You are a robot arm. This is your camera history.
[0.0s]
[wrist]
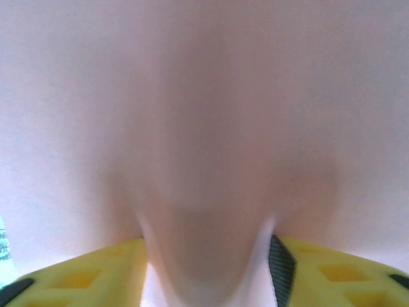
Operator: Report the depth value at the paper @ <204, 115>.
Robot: The camera is 7.2 cm from the paper @ <204, 115>.
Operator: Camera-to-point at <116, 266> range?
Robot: Maybe 6.8 cm.
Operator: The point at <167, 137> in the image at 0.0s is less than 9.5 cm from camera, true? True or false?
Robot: true
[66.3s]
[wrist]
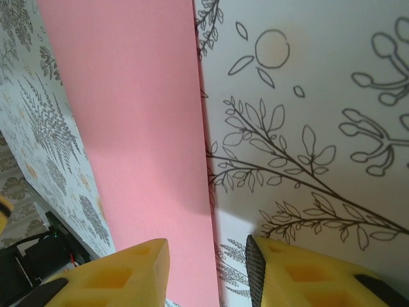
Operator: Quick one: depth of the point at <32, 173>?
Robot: I'd estimate 45.6 cm.
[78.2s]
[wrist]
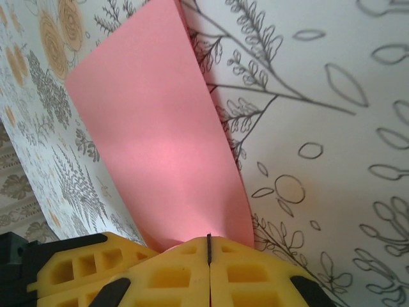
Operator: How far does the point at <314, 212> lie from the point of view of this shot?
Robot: Depth: 6.7 cm.
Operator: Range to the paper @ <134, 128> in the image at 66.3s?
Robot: It's about 11.9 cm away.
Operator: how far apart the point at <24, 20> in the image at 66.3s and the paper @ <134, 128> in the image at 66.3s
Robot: That's roughly 12.4 cm.
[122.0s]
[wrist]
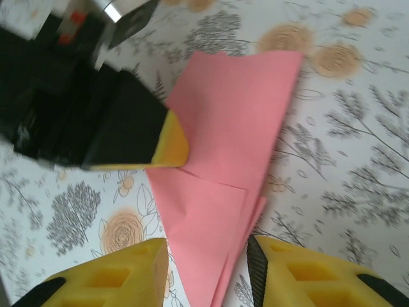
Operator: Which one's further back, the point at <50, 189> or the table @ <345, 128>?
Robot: The point at <50, 189>, it's more distant.
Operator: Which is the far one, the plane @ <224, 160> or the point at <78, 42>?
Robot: The plane @ <224, 160>, it's more distant.
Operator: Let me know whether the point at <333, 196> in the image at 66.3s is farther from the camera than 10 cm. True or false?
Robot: false
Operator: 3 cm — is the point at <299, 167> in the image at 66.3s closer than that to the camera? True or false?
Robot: false
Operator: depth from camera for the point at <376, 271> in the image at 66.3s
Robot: Around 6.3 cm.
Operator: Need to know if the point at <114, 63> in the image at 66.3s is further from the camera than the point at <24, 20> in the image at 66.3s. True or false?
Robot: false
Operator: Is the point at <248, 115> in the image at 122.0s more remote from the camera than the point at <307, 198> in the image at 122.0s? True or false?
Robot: true
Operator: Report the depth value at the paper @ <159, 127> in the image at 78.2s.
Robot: I'd say 10.1 cm.
